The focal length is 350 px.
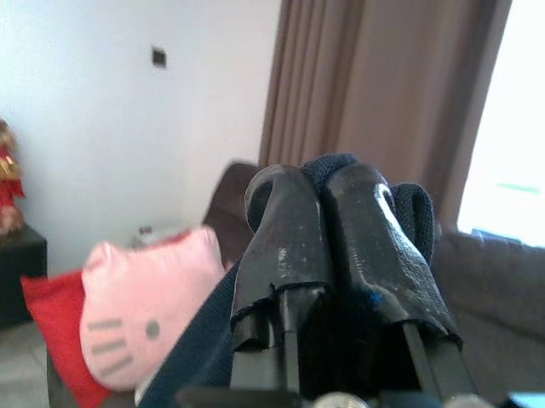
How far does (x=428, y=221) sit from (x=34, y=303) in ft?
3.41

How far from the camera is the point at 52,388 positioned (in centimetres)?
108.3

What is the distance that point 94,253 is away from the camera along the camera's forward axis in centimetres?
85.7

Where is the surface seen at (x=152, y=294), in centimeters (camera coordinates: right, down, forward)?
(-29.0, 23.6, 83.2)

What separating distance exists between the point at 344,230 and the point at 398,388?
34 mm

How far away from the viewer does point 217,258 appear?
1032mm

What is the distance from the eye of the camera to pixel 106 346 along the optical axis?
2.502 ft

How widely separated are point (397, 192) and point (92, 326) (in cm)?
85.4

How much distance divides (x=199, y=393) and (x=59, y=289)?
39.77 inches

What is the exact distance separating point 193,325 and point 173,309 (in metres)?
0.81

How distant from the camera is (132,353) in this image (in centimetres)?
77.8

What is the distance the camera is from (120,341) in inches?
30.38

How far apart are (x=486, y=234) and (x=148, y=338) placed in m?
0.94

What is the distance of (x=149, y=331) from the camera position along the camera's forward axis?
801 millimetres

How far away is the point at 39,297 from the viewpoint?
2.861 ft

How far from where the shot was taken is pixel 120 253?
0.84 metres

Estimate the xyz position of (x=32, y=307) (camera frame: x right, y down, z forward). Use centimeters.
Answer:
(-60.6, 28.0, 86.6)

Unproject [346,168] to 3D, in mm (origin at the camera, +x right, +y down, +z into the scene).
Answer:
(19, -8, 91)
